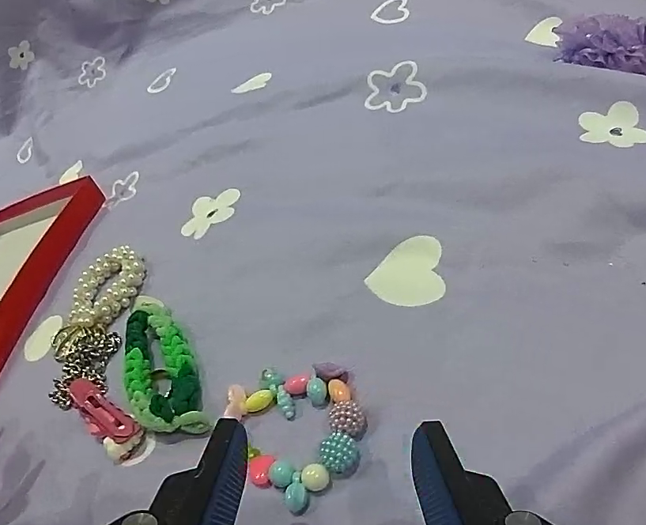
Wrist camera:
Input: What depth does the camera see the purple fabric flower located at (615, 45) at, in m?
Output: Close to 0.238 m.
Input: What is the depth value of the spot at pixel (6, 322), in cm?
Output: I'd say 29.7 cm.
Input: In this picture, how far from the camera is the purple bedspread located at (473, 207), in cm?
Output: Close to 22.3 cm.
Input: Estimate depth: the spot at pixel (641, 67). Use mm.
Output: Around 230 mm.
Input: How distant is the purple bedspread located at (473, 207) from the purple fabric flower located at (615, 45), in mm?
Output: Estimated: 154 mm.
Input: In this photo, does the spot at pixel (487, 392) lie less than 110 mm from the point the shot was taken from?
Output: no
